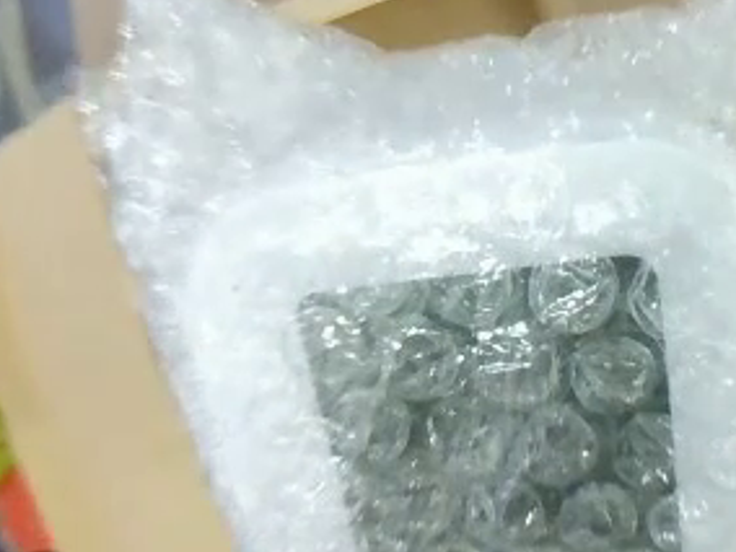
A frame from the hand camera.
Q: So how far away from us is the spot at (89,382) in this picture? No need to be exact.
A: 17 inches
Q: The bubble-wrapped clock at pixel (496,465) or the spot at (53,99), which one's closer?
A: the bubble-wrapped clock at pixel (496,465)
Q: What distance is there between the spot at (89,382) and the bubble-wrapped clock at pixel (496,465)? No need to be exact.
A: 14 inches
